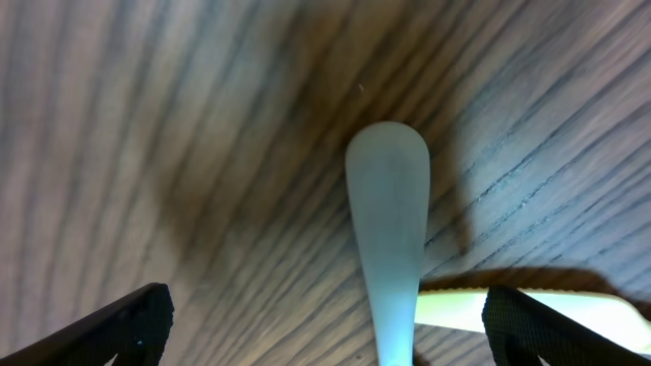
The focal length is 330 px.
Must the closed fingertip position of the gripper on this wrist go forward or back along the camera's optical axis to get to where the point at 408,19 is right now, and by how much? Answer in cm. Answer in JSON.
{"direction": "back", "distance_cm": 1.8}

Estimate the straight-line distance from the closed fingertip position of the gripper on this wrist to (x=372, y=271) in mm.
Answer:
22

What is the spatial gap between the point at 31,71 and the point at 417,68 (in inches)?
4.11

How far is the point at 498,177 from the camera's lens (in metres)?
0.093

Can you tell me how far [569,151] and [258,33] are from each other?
0.087 m

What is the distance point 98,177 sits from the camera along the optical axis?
0.342 feet

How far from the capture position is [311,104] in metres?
0.088

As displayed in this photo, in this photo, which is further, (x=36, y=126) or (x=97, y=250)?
(x=97, y=250)

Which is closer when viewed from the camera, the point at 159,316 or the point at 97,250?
the point at 159,316

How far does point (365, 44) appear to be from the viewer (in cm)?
8.0

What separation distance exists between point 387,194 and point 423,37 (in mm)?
42

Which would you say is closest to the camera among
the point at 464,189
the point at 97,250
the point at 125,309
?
the point at 125,309

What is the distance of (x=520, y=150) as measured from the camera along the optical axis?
3.50 inches

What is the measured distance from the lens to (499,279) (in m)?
0.109

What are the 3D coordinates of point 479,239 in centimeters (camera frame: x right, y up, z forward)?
(4.9, -1.8, 10.3)

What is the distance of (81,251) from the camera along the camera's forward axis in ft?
0.391

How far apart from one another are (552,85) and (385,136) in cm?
4.3

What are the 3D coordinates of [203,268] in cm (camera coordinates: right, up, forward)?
(-4.3, -3.1, 11.8)

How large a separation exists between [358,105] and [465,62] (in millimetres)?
28

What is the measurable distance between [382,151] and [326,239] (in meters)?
0.036

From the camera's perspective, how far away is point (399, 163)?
0.294 feet

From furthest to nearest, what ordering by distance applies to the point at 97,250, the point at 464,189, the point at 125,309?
the point at 97,250 > the point at 464,189 > the point at 125,309

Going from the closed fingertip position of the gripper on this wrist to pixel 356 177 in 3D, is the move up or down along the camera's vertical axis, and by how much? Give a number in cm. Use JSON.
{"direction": "up", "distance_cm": 3.6}

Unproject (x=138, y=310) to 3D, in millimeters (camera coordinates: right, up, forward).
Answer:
(-45, -32, 80)

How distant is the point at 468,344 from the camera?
125 mm

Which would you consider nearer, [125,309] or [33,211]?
[125,309]

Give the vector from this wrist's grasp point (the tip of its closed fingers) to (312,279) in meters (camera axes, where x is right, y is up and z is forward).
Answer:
(-0.003, 0.001, 0.021)
